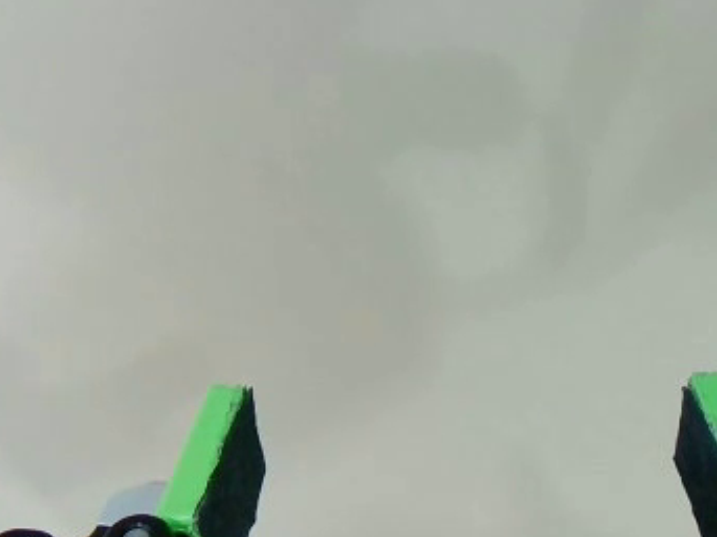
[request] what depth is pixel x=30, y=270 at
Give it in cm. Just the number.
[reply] 29.9
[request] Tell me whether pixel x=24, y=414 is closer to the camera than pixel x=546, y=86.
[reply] nope
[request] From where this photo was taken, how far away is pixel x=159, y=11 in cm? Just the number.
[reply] 27.4
